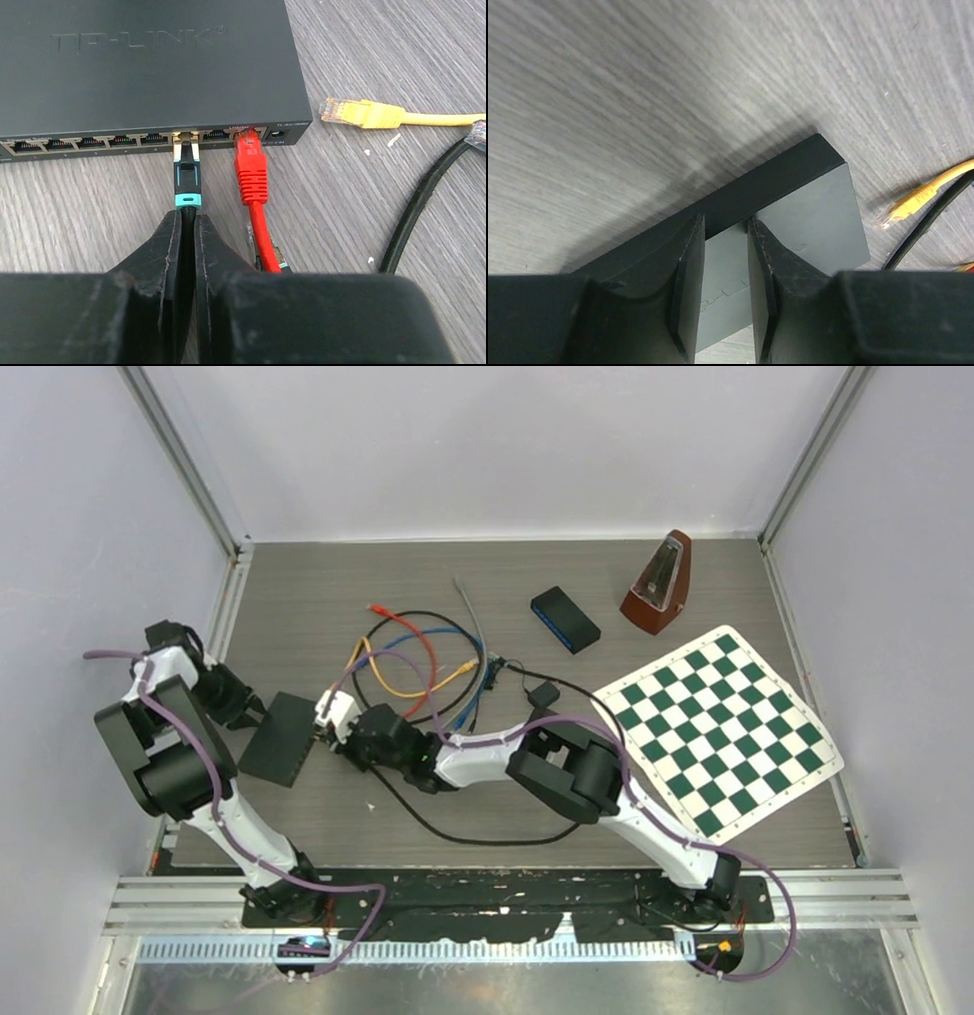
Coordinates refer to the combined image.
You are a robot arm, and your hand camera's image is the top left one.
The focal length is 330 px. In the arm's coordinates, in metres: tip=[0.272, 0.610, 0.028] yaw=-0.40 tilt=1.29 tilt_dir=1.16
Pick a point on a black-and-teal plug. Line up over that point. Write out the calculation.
Black-and-teal plug: pixel (187, 178)
Spot straight below the gripper: (187, 222)
Error right in the image ≈ -0.001 m
Error up in the image ≈ 0.016 m
Image right, in the arm's axes = (cos(yaw), sin(yaw)) = (cos(-0.40), sin(-0.40)) = (0.921, -0.389)
Image up, in the arm's axes = (-sin(yaw), cos(yaw)) = (0.389, 0.921)
Move = error right × image right + error up × image up = -0.001 × (0.921, -0.389) + 0.016 × (0.389, 0.921) = (0.005, 0.015) m
Goal = tip + move = (0.272, 0.610) + (0.005, 0.015) = (0.277, 0.625) m
Length of the move = √(0.005² + 0.015²) = 0.016 m
Lined up to begin with (within 0.02 m)? 0.016 < 0.02, so yes
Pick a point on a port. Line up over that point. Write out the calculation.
Port: pixel (185, 139)
Spot straight below the gripper: (187, 222)
Error right in the image ≈ -0.002 m
Error up in the image ≈ 0.034 m
Image right, in the arm's axes = (cos(yaw), sin(yaw)) = (cos(-0.40), sin(-0.40)) = (0.921, -0.389)
Image up, in the arm's axes = (-sin(yaw), cos(yaw)) = (0.389, 0.921)
Move = error right × image right + error up × image up = -0.002 × (0.921, -0.389) + 0.034 × (0.389, 0.921) = (0.011, 0.032) m
Goal = tip + move = (0.272, 0.610) + (0.011, 0.032) = (0.283, 0.642) m
Length of the move = √(0.011² + 0.032²) = 0.034 m
Lined up to begin with (within 0.02 m)? 0.034 ≥ 0.02, so no
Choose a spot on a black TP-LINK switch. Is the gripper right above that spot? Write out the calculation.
Black TP-LINK switch: pixel (130, 68)
Spot straight below the gripper: (187, 222)
Error right in the image ≈ -0.028 m
Error up in the image ≈ 0.064 m
Image right, in the arm's axes = (cos(yaw), sin(yaw)) = (cos(-0.40), sin(-0.40)) = (0.921, -0.389)
Image up, in the arm's axes = (-sin(yaw), cos(yaw)) = (0.389, 0.921)
Move = error right × image right + error up × image up = -0.028 × (0.921, -0.389) + 0.064 × (0.389, 0.921) = (-0.001, 0.070) m
Goal = tip + move = (0.272, 0.610) + (-0.001, 0.070) = (0.271, 0.680) m
Length of the move = √((-0.001)² + 0.070²) = 0.070 m
Lined up (within 0.02 m)? 0.070 ≥ 0.02, so no
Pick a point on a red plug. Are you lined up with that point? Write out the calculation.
Red plug: pixel (249, 163)
Spot straight below the gripper: (187, 222)
Error right in the image ≈ 0.026 m
Error up in the image ≈ 0.023 m
Image right, in the arm's axes = (cos(yaw), sin(yaw)) = (cos(-0.40), sin(-0.40)) = (0.921, -0.389)
Image up, in the arm's axes = (-sin(yaw), cos(yaw)) = (0.389, 0.921)
Move = error right × image right + error up × image up = 0.026 × (0.921, -0.389) + 0.023 × (0.389, 0.921) = (0.033, 0.011) m
Goal = tip + move = (0.272, 0.610) + (0.033, 0.011) = (0.305, 0.621) m
Length of the move = √(0.033² + 0.011²) = 0.035 m
Lined up (within 0.02 m)? 0.035 ≥ 0.02, so no
